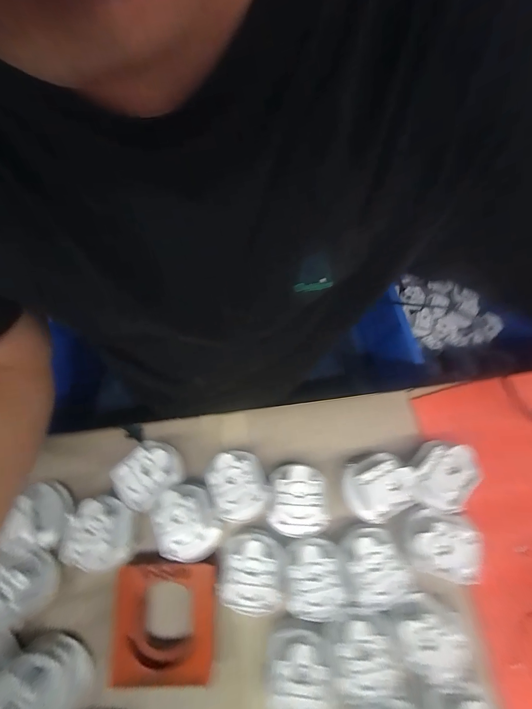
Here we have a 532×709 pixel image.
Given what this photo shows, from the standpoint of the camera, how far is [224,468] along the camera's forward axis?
0.31 meters

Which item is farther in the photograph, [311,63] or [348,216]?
[348,216]

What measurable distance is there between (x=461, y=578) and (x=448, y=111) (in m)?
0.36

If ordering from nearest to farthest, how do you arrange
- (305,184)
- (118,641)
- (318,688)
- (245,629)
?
1. (305,184)
2. (318,688)
3. (118,641)
4. (245,629)

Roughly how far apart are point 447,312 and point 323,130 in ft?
2.73

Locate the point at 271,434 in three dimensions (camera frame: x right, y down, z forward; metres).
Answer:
(0.006, 0.098, 0.363)

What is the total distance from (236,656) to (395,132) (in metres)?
0.47

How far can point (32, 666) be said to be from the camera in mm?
271

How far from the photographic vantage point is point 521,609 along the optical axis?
0.30m

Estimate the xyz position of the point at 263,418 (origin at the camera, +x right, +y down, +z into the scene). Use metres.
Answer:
(-0.003, 0.081, 0.371)

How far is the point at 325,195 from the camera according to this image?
0.17 meters

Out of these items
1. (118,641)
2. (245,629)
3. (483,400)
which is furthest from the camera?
(483,400)

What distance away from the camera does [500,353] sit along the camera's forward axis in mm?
751

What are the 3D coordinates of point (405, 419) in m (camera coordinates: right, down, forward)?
(0.170, 0.079, 0.361)

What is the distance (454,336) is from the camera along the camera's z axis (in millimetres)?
805

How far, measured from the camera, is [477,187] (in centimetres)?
16.9

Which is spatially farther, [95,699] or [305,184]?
[95,699]

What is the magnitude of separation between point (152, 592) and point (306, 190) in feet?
1.31

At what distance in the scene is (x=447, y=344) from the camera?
80.4 centimetres

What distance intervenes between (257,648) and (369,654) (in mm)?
123

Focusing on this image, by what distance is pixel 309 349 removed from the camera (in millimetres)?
320

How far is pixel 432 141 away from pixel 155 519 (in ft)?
1.22
